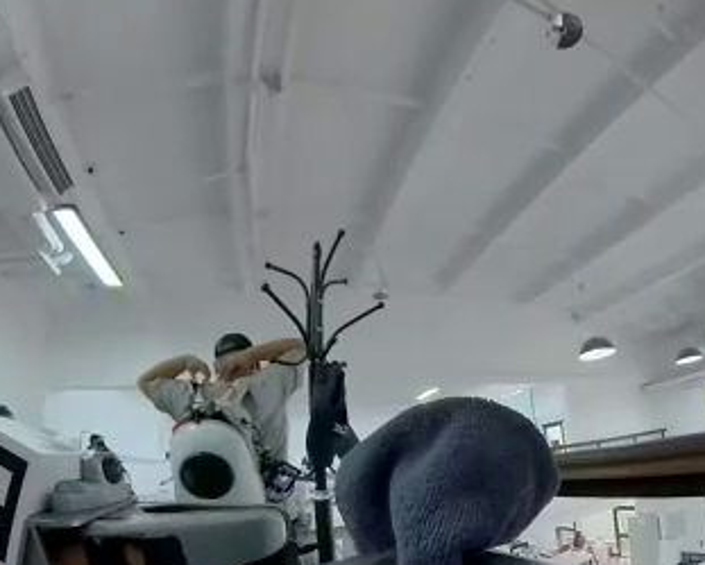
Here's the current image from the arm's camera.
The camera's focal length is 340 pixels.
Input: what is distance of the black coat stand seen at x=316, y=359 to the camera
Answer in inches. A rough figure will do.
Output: About 40 in from the camera.
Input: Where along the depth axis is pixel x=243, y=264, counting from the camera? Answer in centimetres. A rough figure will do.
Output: Roughly 513 cm.
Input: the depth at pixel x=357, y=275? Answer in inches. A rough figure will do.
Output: Approximately 229 in.
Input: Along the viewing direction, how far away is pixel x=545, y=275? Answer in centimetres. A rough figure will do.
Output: Around 584 cm.
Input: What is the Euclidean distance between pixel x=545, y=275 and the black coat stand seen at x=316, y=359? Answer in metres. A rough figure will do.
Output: Approximately 6.05 m.
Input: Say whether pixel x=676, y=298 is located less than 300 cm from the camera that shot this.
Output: no
